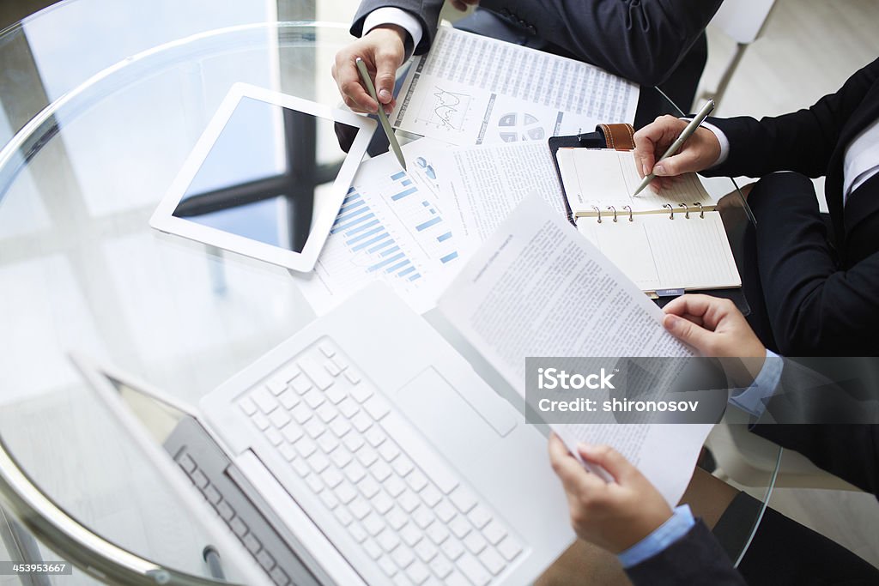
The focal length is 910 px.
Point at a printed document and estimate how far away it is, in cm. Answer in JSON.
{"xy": [572, 322], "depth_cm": 77.7}
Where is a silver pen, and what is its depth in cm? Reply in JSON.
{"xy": [380, 112], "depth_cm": 93.3}
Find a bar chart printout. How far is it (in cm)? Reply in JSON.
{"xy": [386, 241], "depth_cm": 87.9}
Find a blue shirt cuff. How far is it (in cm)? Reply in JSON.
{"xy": [659, 538], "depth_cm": 72.2}
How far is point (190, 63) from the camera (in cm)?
103.4
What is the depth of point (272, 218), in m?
0.891
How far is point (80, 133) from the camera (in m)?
0.981
